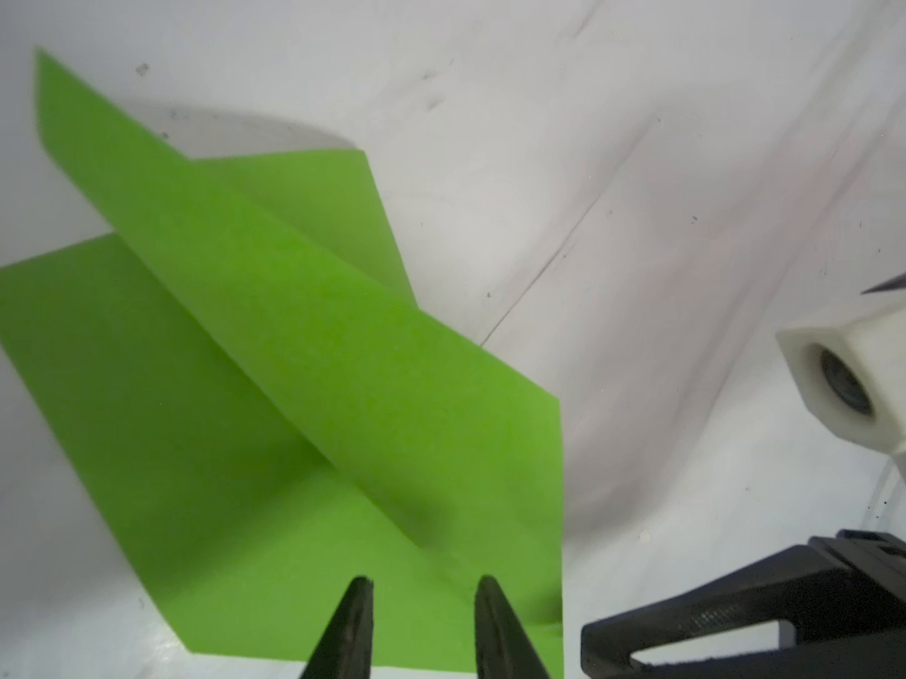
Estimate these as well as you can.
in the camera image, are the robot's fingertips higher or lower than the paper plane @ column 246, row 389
The robot's fingertips are lower in the camera image.
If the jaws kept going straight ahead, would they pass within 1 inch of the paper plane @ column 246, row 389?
no
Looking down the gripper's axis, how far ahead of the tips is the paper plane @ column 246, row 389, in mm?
About 39 millimetres along the axis.
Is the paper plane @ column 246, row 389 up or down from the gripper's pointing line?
The gripper should go up.
